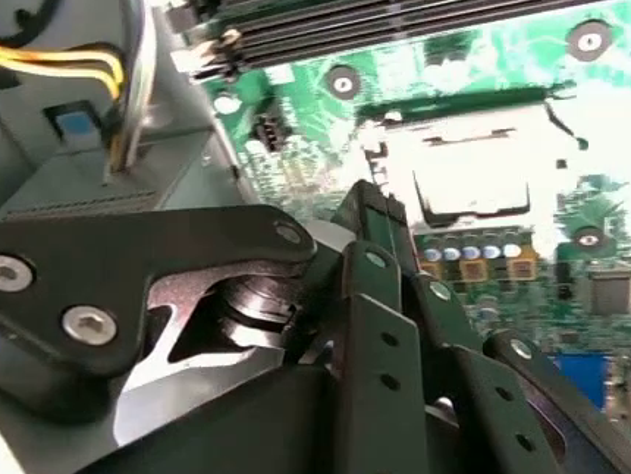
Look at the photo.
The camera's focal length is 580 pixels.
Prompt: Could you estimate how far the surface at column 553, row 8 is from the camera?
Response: I'd estimate 159 millimetres.

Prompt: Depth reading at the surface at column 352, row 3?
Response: 172 millimetres from the camera.

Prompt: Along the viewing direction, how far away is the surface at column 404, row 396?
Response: The camera is 82 millimetres from the surface at column 404, row 396.

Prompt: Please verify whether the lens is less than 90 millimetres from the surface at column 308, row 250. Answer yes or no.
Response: No.

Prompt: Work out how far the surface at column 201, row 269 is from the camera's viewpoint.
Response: It's roughly 96 millimetres from the lens.

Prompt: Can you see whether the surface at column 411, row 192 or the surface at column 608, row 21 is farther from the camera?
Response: The surface at column 411, row 192 lies farther out.

